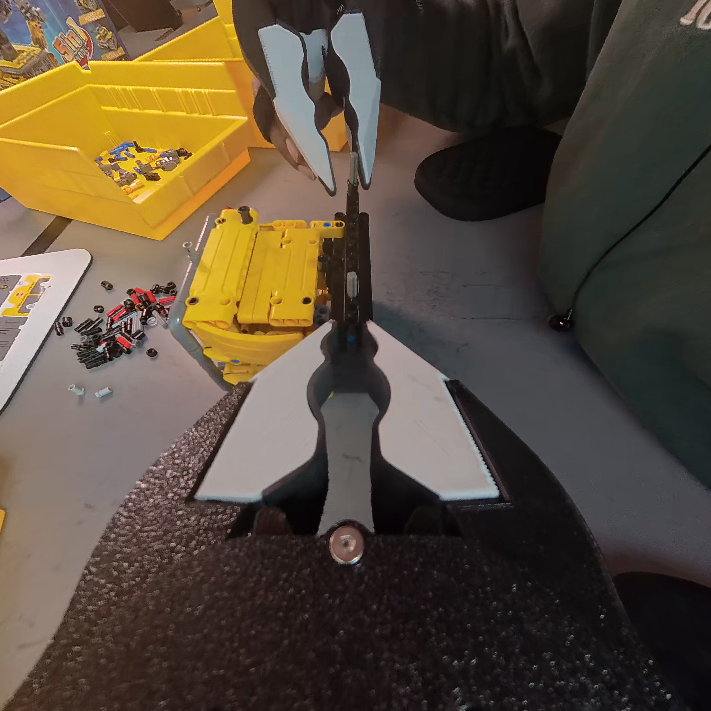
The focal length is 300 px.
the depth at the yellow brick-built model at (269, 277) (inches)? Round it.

Estimated at 7 inches.

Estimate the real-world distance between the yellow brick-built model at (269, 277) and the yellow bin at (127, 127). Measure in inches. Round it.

Straight line: 21 inches.

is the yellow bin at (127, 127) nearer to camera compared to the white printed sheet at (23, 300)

No

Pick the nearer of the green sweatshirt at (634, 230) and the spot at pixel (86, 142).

Should be the green sweatshirt at (634, 230).

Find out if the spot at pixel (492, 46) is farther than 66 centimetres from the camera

No

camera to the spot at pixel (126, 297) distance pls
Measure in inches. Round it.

Its depth is about 12 inches.

